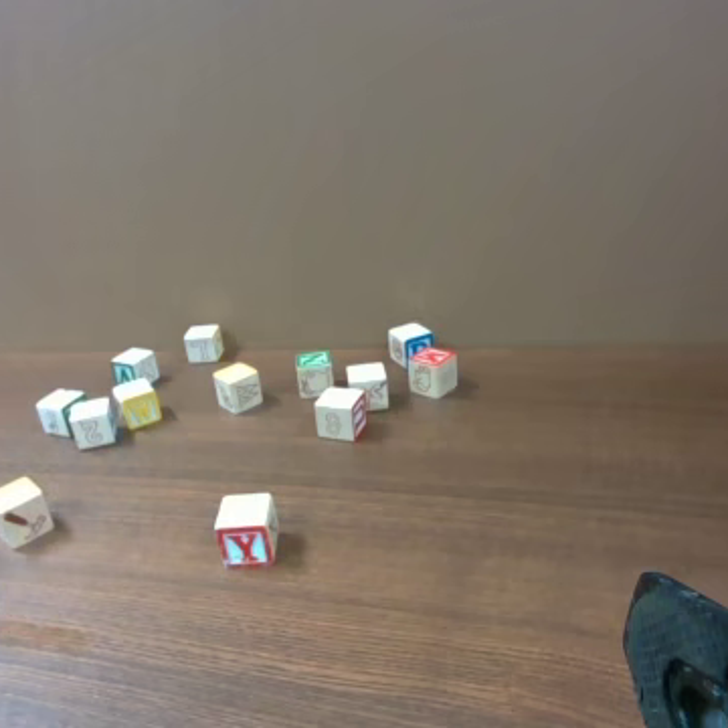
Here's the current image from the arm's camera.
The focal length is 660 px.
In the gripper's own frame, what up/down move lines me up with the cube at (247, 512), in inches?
down: 6.6 in
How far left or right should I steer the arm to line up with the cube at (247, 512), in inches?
left: 1.5 in
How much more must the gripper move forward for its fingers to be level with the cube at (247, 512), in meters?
0.240 m
